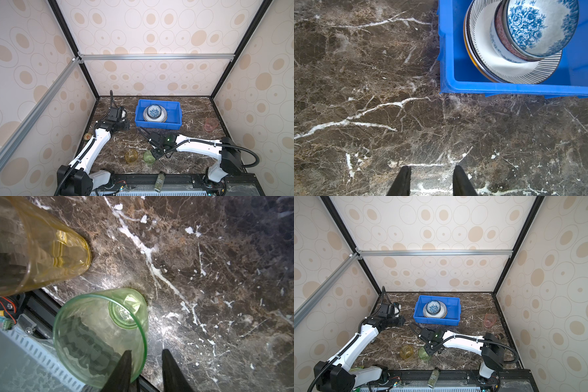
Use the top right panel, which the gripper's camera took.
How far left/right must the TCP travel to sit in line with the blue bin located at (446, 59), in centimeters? 2.2cm to the right
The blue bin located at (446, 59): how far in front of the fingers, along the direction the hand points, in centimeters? 12.9cm
